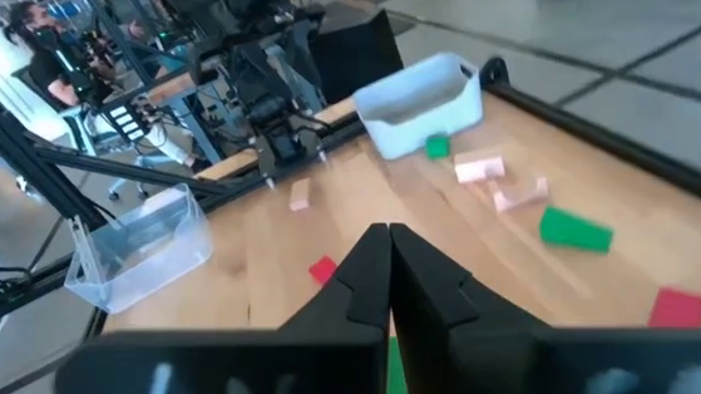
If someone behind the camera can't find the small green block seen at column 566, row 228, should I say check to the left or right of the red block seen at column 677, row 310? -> left
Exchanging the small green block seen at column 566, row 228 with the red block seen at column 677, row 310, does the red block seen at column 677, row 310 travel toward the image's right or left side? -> left
